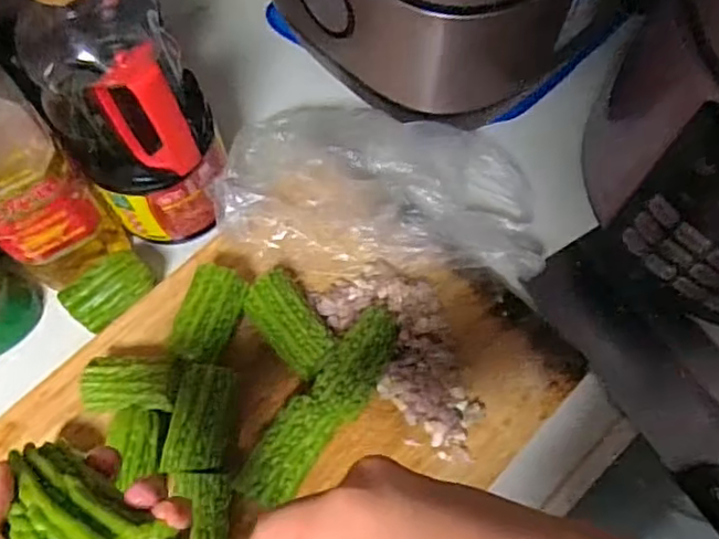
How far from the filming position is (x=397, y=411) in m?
0.472

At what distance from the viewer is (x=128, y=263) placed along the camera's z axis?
49.9 centimetres

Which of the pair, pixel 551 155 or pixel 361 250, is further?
pixel 551 155

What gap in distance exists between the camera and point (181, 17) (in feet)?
1.981

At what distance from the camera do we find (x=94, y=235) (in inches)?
19.29

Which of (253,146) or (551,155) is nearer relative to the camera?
(253,146)

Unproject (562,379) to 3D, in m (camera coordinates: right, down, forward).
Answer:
(0.147, 0.080, 0.480)

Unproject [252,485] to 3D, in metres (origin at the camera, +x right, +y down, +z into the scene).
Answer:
(-0.068, 0.137, 0.420)

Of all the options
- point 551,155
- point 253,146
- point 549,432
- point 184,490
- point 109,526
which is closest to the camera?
point 109,526

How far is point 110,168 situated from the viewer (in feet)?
1.449

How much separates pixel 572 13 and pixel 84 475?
427 mm

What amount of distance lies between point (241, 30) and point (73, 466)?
462mm

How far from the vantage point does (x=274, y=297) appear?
1.549 feet

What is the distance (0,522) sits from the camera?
0.247 meters

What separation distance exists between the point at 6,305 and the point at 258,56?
0.315 meters

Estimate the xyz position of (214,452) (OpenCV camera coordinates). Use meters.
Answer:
(-0.096, 0.121, 0.437)

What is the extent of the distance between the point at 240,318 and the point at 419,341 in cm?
13.9

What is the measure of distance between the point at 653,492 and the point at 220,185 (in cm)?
38.6

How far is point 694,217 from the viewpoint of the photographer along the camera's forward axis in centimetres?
40.3

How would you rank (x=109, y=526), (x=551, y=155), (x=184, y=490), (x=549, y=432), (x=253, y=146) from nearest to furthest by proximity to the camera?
(x=109, y=526) → (x=184, y=490) → (x=549, y=432) → (x=253, y=146) → (x=551, y=155)

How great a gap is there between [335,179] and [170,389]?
19.7 centimetres

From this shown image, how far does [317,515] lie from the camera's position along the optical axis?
0.222m
